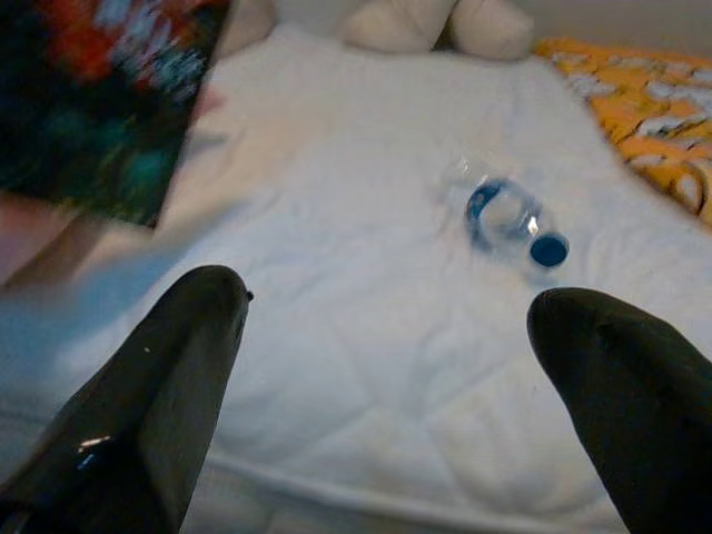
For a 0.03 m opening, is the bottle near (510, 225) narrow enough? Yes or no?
no

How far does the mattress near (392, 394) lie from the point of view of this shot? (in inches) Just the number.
13.0

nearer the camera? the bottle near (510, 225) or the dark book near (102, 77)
dark book

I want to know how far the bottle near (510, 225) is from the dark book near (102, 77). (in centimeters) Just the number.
35.1

